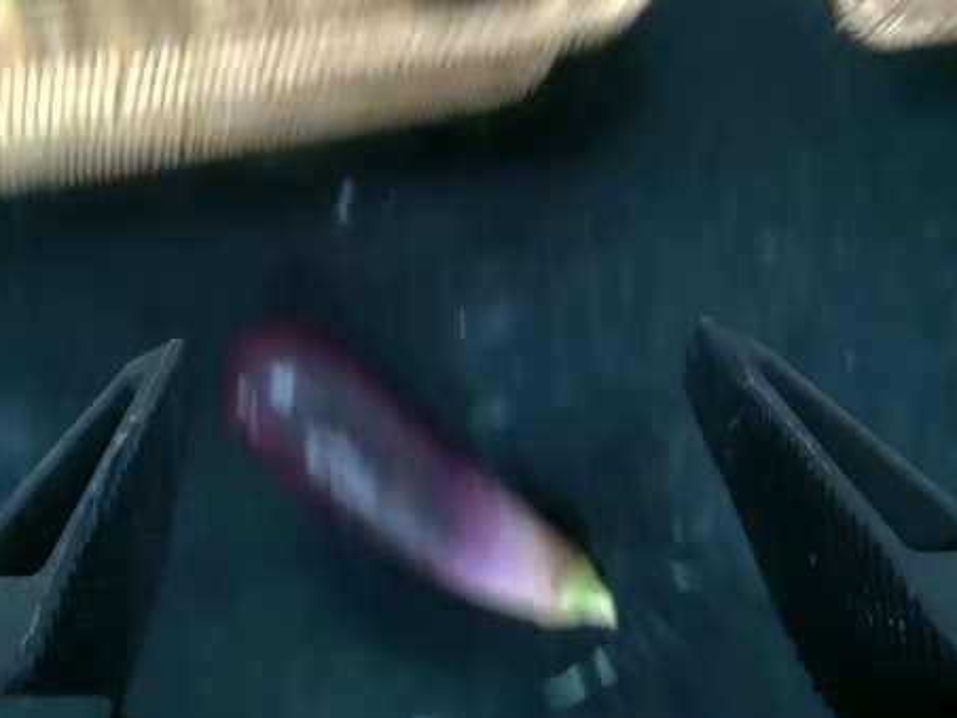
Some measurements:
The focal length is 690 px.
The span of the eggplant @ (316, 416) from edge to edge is 3.7 cm.
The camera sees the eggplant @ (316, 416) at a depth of 20.1 cm.
